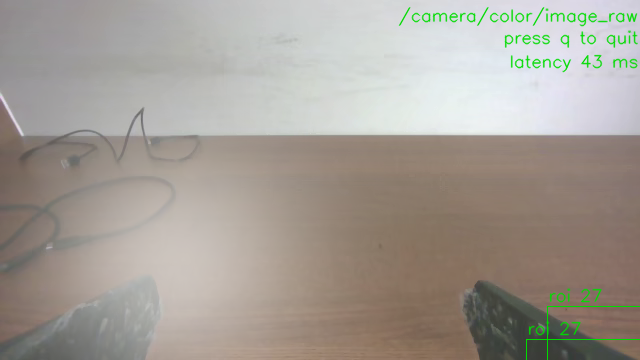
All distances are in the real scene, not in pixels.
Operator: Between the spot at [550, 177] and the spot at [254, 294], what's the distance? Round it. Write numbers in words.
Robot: Forty-seven centimetres
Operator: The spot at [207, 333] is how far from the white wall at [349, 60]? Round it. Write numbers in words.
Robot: Forty-seven centimetres
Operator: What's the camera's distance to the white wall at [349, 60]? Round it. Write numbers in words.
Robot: Fifty-six centimetres
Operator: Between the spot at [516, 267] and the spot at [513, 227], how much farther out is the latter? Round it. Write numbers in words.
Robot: Six centimetres
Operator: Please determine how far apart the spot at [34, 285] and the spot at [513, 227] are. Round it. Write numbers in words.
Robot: Fifty-two centimetres
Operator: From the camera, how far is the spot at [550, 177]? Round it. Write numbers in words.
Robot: Fifty centimetres
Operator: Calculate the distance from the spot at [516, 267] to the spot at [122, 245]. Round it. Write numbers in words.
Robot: Forty-three centimetres
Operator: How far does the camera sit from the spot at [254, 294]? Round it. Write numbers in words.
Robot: Thirty centimetres
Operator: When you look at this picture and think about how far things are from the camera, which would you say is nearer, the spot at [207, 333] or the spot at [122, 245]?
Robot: The spot at [207, 333]
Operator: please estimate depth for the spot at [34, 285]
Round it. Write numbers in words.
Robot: Thirty-one centimetres
